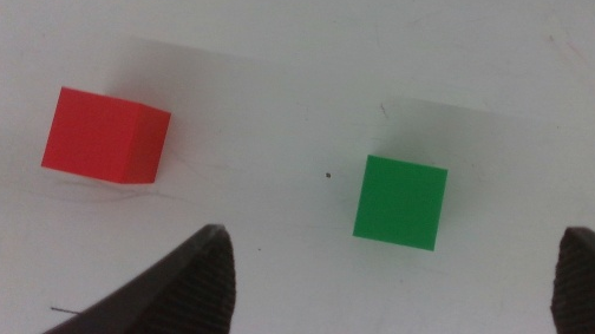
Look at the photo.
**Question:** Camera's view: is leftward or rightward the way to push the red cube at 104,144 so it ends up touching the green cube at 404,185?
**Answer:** Rightward

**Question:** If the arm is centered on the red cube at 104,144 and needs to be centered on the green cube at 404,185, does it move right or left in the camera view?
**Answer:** Right

